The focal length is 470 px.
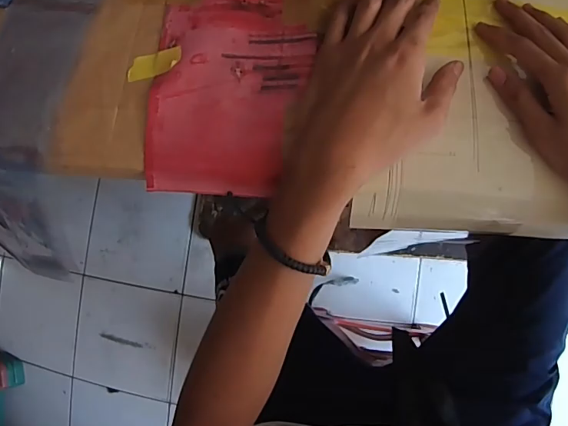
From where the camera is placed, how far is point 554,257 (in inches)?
16.95

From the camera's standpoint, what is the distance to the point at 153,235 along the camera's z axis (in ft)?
3.98

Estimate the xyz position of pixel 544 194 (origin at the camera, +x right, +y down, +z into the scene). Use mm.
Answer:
(193, -12, 313)

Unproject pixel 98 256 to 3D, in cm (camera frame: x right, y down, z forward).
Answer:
(-50.9, 12.4, 122.6)

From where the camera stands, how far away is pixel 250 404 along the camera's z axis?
1.119 ft

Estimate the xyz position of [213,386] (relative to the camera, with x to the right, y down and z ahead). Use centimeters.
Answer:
(-5.2, 12.8, 32.9)

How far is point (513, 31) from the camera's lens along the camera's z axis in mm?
307

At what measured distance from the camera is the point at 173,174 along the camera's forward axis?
33.2 cm

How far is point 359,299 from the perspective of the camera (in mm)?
1135

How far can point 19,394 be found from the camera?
112.4cm

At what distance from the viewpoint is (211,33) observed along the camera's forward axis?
0.34 m

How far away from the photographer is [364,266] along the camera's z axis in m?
1.15
